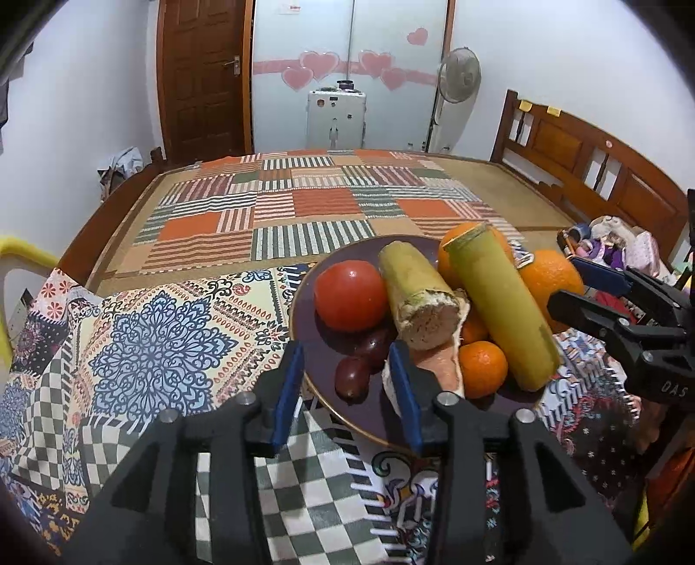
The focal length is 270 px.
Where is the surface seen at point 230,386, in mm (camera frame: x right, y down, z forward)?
(-79, 70, 155)

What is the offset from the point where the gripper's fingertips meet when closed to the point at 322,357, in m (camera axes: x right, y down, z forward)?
(-0.015, 0.012, 0.027)

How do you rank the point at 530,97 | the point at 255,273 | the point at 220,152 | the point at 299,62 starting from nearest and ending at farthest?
the point at 255,273 < the point at 530,97 < the point at 299,62 < the point at 220,152

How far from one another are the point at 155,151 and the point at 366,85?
1.532 meters

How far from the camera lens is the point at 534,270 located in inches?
5.78

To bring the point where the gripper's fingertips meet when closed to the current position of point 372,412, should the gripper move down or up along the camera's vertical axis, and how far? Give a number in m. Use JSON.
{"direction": "down", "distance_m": 0.037}

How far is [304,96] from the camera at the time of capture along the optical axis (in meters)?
1.583

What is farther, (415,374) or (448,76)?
(448,76)

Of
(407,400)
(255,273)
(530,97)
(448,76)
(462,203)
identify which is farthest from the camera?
(448,76)

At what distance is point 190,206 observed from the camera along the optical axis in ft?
2.306

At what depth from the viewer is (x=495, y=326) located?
0.460 feet

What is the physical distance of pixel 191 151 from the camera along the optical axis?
2043mm

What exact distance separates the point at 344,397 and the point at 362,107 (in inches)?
66.48

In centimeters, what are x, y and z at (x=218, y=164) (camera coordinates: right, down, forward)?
(-55.9, -49.5, 97.5)

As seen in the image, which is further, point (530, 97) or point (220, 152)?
point (220, 152)

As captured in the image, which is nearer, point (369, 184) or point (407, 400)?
point (407, 400)

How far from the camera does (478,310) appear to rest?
0.150 m

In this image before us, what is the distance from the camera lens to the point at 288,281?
0.232 m

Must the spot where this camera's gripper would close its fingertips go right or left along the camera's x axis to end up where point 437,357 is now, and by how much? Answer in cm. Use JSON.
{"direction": "right", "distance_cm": 4.6}

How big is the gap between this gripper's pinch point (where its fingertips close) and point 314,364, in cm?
3.1

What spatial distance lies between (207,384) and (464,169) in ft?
4.483

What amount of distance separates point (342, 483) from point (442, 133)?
2.300 m

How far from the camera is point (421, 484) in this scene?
11.3 cm

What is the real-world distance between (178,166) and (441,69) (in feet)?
7.945

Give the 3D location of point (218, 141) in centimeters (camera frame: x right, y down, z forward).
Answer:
(-123.2, -131.0, 207.0)

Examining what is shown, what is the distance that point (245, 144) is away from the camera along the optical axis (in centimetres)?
169.1

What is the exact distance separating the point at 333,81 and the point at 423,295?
6.687 feet
